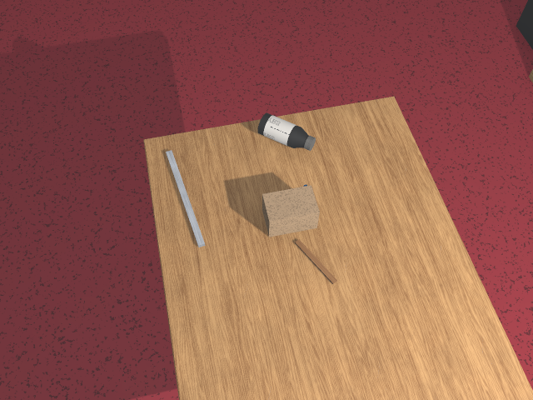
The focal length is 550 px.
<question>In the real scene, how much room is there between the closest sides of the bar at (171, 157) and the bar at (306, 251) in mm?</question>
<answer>around 175 mm</answer>
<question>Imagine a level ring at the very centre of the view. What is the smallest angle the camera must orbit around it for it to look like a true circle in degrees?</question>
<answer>around 32°</answer>
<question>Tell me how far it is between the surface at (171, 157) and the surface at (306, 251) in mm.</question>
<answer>around 356 mm</answer>
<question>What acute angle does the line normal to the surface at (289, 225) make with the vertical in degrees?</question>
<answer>around 90°</answer>
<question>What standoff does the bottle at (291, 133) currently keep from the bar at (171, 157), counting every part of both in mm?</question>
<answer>around 188 mm</answer>
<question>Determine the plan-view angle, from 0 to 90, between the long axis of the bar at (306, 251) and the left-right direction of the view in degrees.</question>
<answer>around 52°</answer>
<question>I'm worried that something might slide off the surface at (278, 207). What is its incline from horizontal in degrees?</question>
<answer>around 0°</answer>
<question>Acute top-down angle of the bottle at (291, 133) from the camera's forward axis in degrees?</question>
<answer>around 61°</answer>
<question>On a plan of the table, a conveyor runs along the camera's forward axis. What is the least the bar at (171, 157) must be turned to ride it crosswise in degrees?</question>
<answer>around 69°</answer>
